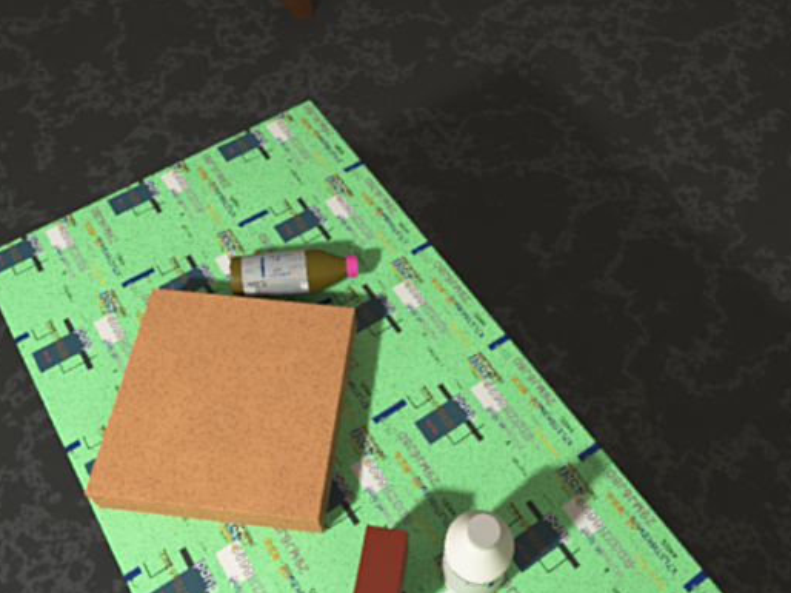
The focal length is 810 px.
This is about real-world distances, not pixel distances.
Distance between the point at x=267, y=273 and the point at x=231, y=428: 0.21 m
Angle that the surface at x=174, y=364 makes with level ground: 0 deg
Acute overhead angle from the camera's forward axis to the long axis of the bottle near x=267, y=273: 85 deg
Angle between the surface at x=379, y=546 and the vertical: 90 deg
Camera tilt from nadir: 30 deg
